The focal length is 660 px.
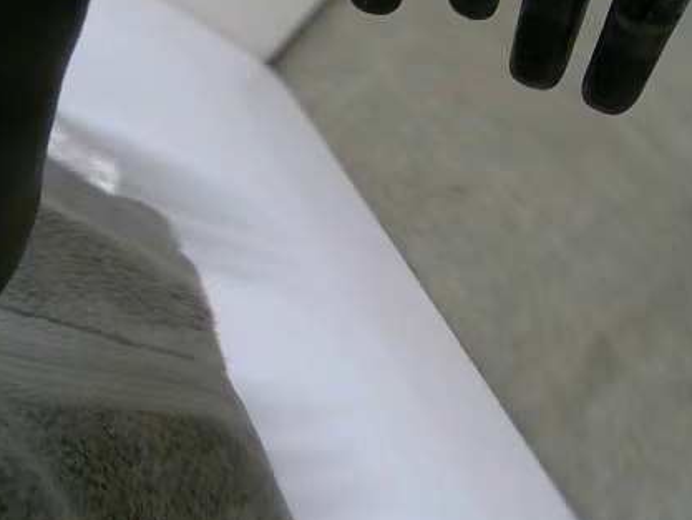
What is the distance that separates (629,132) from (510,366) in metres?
0.260

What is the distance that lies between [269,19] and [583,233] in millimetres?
505

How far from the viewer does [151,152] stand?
1.573 ft

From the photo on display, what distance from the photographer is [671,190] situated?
60.4 cm

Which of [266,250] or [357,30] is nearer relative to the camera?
[266,250]

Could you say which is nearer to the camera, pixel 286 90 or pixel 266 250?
pixel 266 250

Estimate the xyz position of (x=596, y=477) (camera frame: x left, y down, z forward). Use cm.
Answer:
(-22.9, 19.8, 59.8)

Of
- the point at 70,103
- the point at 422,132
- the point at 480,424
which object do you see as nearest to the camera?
the point at 70,103

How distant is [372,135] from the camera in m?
0.818

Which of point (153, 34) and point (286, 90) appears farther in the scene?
point (286, 90)

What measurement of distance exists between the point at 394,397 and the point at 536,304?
0.762 ft

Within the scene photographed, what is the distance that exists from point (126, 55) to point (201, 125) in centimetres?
8.8

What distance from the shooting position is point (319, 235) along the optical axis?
61.5 centimetres

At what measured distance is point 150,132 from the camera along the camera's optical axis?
498mm

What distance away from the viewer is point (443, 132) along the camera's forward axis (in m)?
0.759

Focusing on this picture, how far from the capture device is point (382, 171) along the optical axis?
0.799m

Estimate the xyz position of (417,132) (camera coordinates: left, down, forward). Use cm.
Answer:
(-8.5, -15.3, 78.1)

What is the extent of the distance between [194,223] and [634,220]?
414 millimetres

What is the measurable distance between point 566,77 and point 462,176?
0.151m

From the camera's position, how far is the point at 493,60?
73.8cm

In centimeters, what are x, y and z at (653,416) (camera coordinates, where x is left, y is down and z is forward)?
(-27.3, 13.8, 58.0)

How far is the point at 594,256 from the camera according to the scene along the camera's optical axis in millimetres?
635

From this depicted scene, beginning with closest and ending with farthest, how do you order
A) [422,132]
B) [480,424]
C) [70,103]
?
[70,103] → [480,424] → [422,132]
